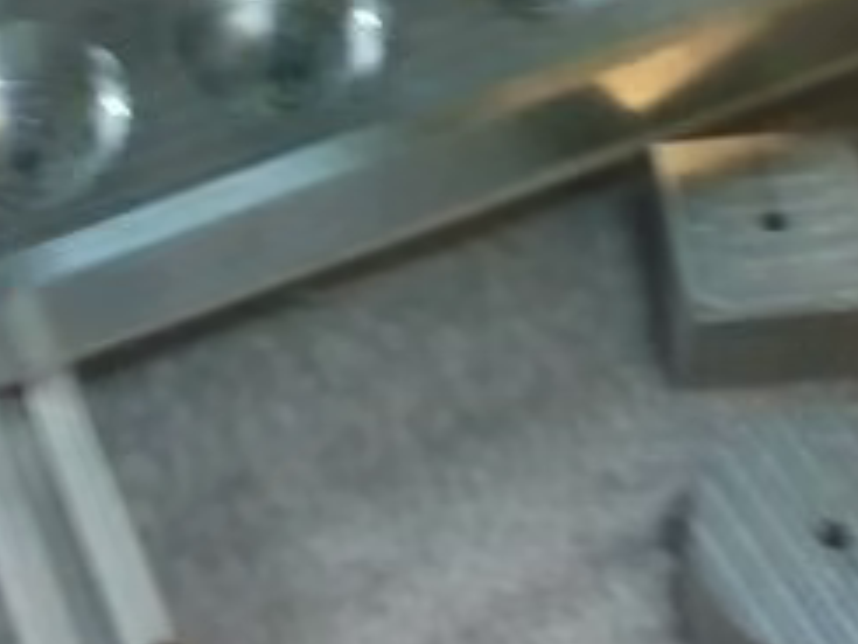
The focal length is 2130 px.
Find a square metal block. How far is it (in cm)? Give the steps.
Pixel: (779, 281)
Endpoints: (770, 138), (784, 380)
Size in the image = sqrt((784 - 770)^2 + (380 - 138)^2) = 242 px
True size ≈ 4.6 cm
Depth = focal length * true size / size in the image = 2130 * 4.6 / 242 = 40.5 cm
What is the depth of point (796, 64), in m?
0.421
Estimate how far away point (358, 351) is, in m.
0.421
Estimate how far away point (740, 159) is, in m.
0.412
